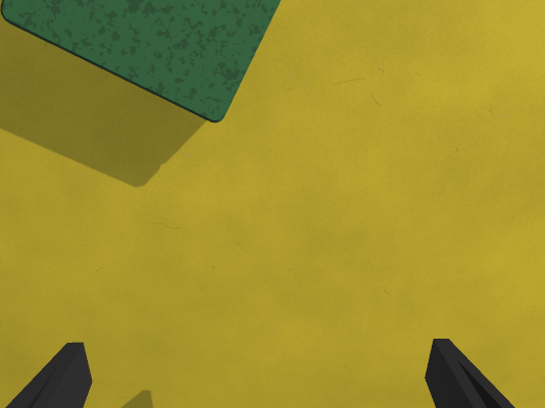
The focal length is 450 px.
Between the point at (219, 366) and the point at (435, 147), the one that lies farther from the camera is the point at (219, 366).
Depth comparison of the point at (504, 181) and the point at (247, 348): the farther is the point at (247, 348).
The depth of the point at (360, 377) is 21 cm.
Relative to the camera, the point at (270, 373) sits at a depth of 20 cm.
